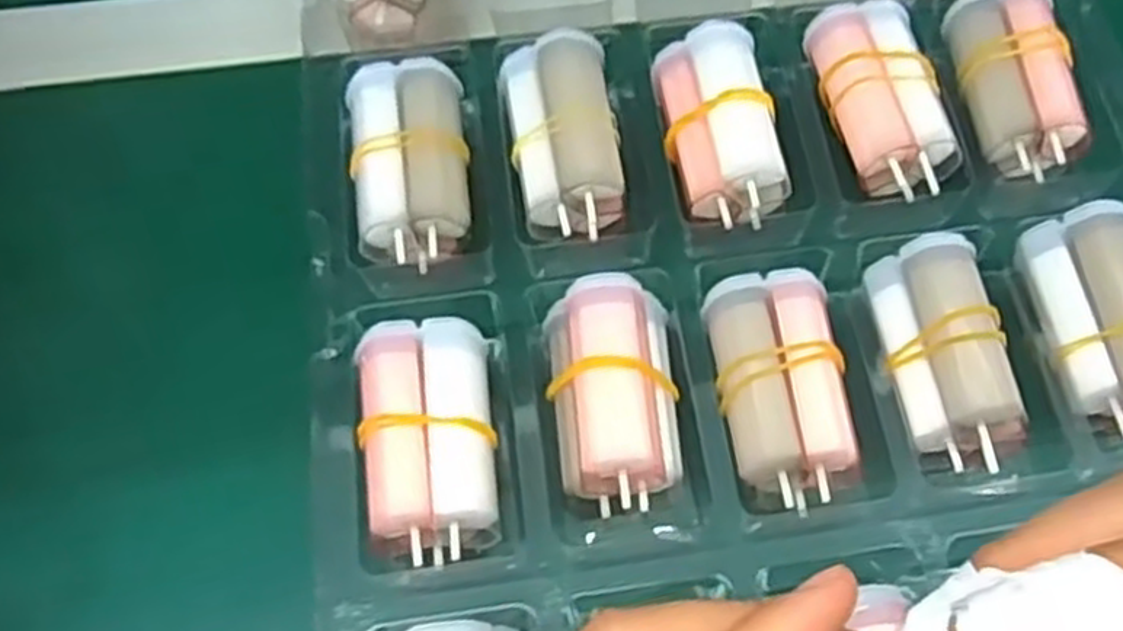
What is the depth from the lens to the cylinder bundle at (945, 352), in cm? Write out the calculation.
Opposite edges: (916, 238), (989, 473)
Real size across the view: about 7.4 cm
Size in the image = sqrt((989 - 916)^2 + (473 - 238)^2) = 246 px
Focal length: about 1000 px
Depth = focal length * real size / size in the image = 1000 * 7.4 / 246 = 30.1 cm
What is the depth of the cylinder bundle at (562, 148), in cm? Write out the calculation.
Opposite edges: (555, 30), (592, 241)
Real size across the view: about 7.2 cm
Size in the image = sqrt((592 - 555)^2 + (241 - 30)^2) = 214 px
Depth = focal length * real size / size in the image = 1000 * 7.2 / 214 = 33.6 cm
